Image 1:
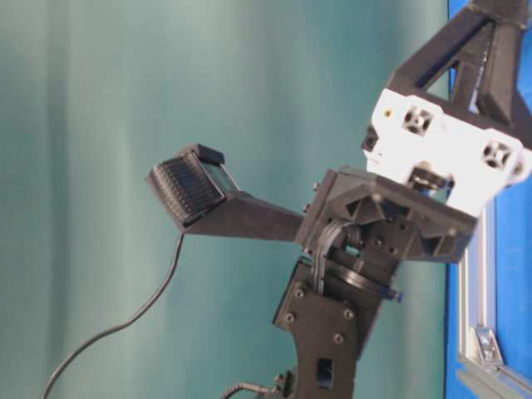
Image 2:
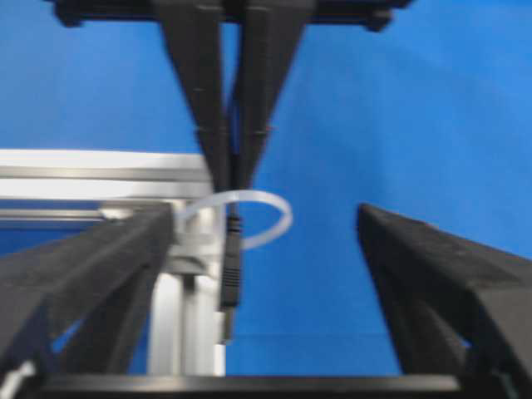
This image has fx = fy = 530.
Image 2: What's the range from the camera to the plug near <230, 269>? 19.3 centimeters
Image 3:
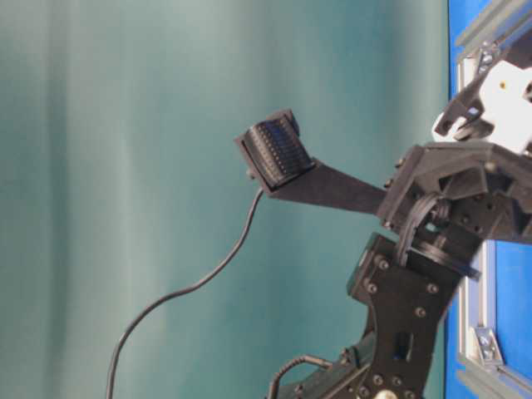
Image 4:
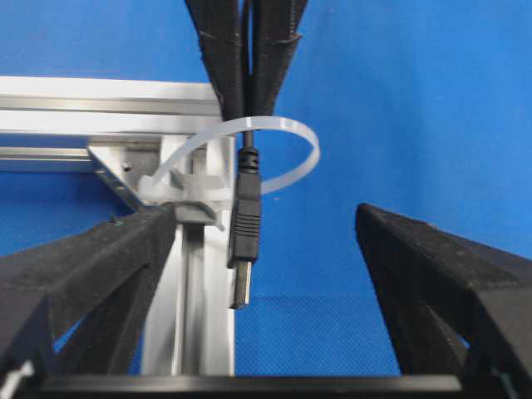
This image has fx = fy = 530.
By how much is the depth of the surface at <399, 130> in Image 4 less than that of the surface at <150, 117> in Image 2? 5.9 centimeters
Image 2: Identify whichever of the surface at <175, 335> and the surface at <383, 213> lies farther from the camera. the surface at <175, 335>
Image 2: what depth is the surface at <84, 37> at 36.0 centimeters
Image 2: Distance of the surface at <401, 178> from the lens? 31.4 centimeters
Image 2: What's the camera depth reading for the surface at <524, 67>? 38.4 centimeters
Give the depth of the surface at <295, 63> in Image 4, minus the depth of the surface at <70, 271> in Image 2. 19.3 centimeters
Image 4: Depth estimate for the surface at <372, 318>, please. 21.0 centimeters
